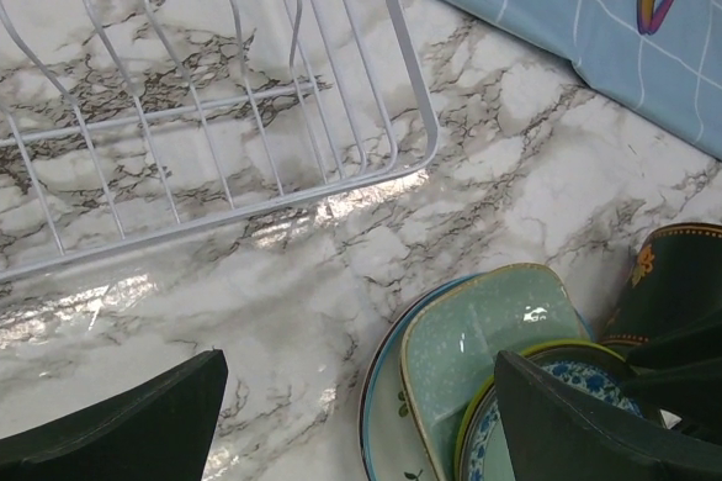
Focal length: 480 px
Prompt: Say how far the tool tip is from the dish rack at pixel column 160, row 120. (Unit: inches)
Response: 8.8 inches

Prompt: Along the gripper's pointing direction, how far is the fingertip plane from the mint-green rounded-square plate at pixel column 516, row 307 in inches?
Response: 4.8 inches

Prompt: My fingers vs the mint-green rounded-square plate: how far apart, left to right in inches?
Response: right: 3.9 inches

